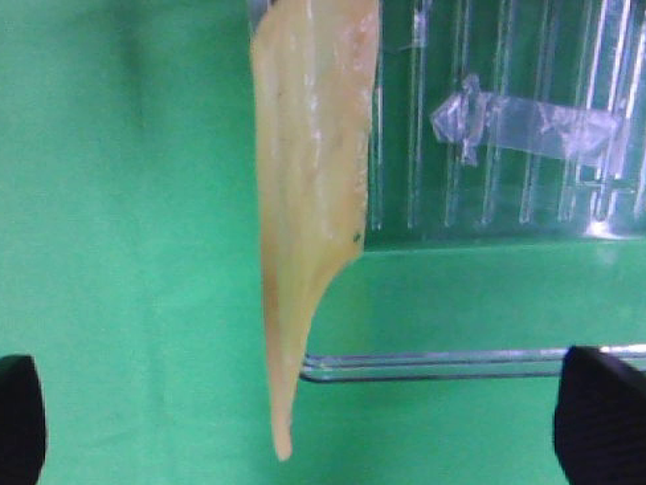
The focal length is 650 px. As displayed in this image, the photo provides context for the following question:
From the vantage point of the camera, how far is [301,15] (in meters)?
0.144

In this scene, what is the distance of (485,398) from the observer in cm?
23.5

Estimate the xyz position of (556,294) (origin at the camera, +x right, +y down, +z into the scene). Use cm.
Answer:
(7.5, 1.7, 21.4)

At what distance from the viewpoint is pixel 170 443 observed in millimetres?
244

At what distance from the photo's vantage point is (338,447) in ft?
0.808

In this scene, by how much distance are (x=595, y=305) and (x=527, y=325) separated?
2.2 cm

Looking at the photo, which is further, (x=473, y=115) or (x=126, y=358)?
(x=126, y=358)

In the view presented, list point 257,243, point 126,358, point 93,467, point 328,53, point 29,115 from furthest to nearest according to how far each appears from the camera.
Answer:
point 93,467 > point 126,358 > point 257,243 > point 29,115 > point 328,53

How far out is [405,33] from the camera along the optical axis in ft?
0.559

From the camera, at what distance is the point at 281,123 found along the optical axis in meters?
0.132

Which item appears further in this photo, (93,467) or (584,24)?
(93,467)

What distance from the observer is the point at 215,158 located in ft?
0.614

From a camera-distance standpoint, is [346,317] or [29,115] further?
[346,317]

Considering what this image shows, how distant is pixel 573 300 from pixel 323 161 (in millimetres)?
102

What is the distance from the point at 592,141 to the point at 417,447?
0.416 ft

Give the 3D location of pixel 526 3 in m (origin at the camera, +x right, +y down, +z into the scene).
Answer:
(0.052, -0.061, 0.168)

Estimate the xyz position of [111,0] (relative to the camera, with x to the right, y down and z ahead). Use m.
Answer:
(-0.054, -0.062, 0.165)

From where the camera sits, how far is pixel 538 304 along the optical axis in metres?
0.215

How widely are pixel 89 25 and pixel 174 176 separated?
4.6cm

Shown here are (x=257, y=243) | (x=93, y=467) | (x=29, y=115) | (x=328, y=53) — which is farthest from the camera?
(x=93, y=467)

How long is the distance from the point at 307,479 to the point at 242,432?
0.112 feet

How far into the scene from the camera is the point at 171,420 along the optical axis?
0.780ft

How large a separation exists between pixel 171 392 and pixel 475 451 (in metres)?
0.114
